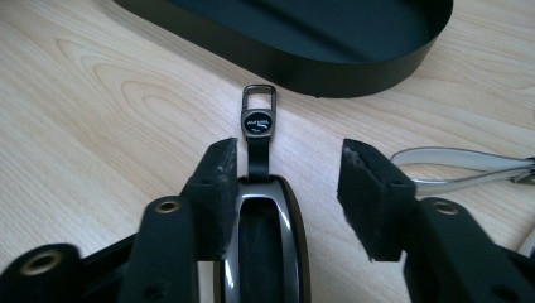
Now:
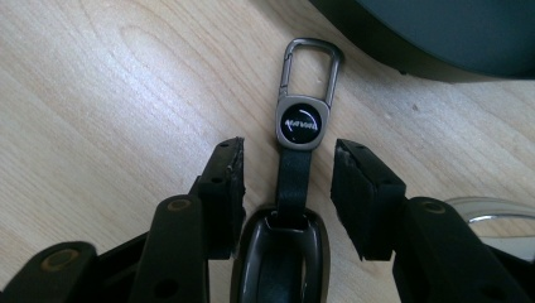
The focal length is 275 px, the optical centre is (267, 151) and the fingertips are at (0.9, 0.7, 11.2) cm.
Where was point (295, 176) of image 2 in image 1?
[260, 154]
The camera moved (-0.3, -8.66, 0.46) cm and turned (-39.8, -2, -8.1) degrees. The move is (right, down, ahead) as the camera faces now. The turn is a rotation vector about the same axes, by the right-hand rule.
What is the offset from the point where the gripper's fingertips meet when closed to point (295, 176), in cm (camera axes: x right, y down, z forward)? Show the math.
In image 1: (260, 154)
Lens distortion: small
Corrected for the turn = (260, 154) rotated by (39.8, 2, 8.1) degrees = (286, -73)
Shift in y = -73 - 176 = -249 px
Pixels from centre = -73 - 151 = -224 px
Depth = (focal length * move down - pixels from centre * move ahead) / shift = (275 * (-8.66) - (-224) * 0.46) / (-249) = (-2381.5 - (-103.04)) / (-249) = -2278.46 / (-249) = 9.2 cm
Right of the camera = (x - centre x) * depth / focal length = (295 - 267) * 9.2 / 275 = 0.9 cm
Down from the camera = (y - centre y) * depth / focal length = (176 - 151) * 9.2 / 275 = 0.8 cm
Offset = (right, down, depth) - fingertips = (0.9, 0.8, 9.2) - (0.9, 0.7, 11.2) = (0.0, 0.1, -2.0) cm
Would closing now pinch that exact spot? yes
